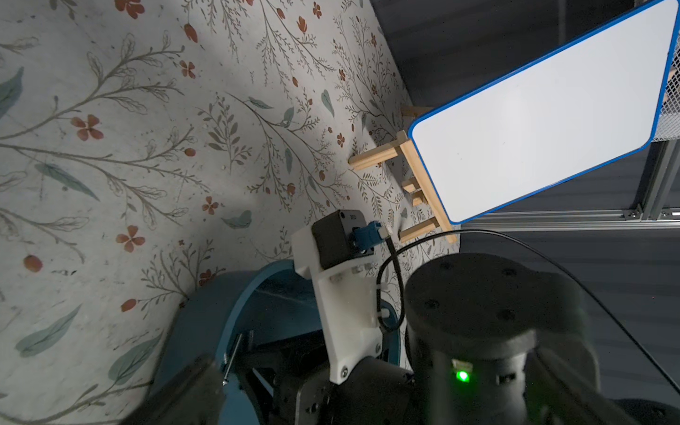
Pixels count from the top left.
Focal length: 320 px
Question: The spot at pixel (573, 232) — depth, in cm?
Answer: 78.5 centimetres

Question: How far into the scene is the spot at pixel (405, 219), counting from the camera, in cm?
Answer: 55.2 centimetres

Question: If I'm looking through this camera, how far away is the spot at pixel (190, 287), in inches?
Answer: 9.1 inches

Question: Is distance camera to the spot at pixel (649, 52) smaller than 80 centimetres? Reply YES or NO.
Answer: YES

